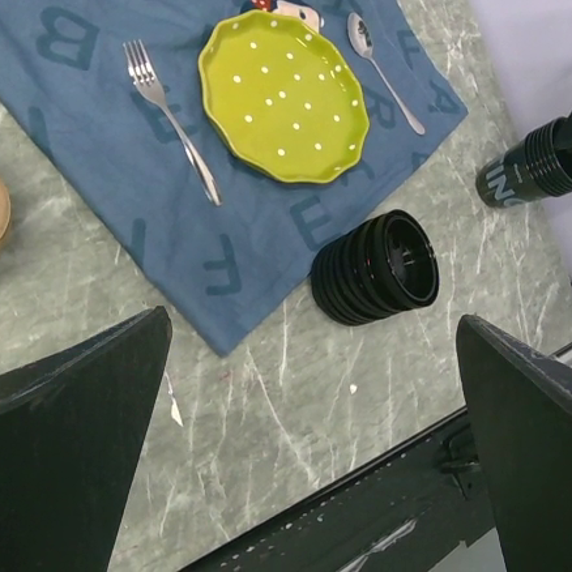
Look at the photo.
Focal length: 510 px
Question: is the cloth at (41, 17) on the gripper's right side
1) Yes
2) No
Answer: 2)

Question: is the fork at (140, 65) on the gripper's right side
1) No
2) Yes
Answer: 1)

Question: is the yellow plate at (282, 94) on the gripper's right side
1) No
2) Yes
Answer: 1)

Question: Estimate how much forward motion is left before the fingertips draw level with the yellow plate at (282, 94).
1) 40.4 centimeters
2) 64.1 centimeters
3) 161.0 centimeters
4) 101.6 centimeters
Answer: 1)

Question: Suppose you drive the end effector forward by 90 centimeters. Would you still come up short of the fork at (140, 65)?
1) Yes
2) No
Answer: 2)

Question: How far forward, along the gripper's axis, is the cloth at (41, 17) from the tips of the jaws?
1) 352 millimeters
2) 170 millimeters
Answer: 1)

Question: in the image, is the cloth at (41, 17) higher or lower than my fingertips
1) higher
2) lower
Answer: 1)

